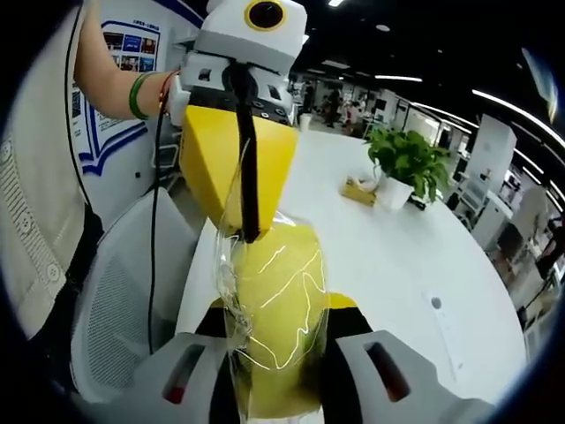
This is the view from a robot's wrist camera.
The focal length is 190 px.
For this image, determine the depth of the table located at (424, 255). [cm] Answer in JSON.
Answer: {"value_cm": 46.2}
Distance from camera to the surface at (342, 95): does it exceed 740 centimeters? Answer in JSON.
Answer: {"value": false}
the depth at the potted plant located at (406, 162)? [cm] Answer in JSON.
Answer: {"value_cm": 49.6}
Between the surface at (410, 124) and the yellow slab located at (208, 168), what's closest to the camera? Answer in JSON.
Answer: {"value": "yellow slab located at (208, 168)"}
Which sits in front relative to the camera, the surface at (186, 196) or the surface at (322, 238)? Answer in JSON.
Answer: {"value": "surface at (322, 238)"}
